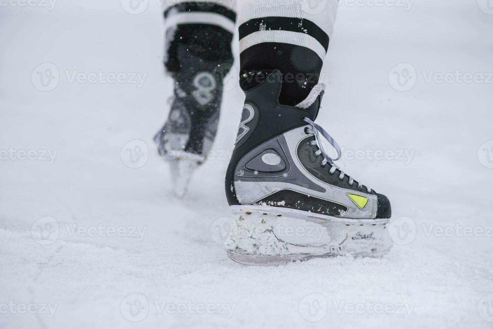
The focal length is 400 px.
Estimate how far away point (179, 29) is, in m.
0.96
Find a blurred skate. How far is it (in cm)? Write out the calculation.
Position in the image: (189, 120)
Endpoints: (178, 195), (200, 61)
Span in pixels = √((200 - 178)² + (195 - 61)²) = 136 px
True span ≈ 32.4 cm
Depth = focal length · true span / span in pixels = 400 · 32.4 / 136 = 95.3 cm
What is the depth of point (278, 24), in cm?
60.1
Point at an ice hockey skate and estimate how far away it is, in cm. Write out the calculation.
Position in the image: (295, 188)
Endpoints: (246, 92), (335, 254)
Span in pixels = √((335 - 246)² + (254 - 92)²) = 185 px
True span ≈ 27.7 cm
Depth = focal length · true span / span in pixels = 400 · 27.7 / 185 = 59.9 cm
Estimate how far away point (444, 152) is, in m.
1.35
